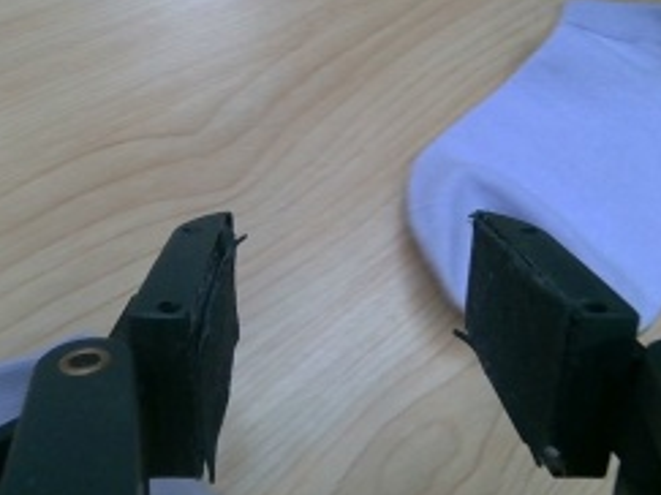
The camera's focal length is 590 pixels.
Determine the additional camera distance of the spot at (414, 344) over the spot at (180, 354). Give it in centimeters.

9.1 centimeters

Determine the additional camera distance of the spot at (626, 9) over the spot at (526, 371). Give it in centimeters.

15.8 centimeters

Determine the additional camera distance of the spot at (409, 107) over the spot at (333, 346). Give it in centimeters.

4.8 centimeters

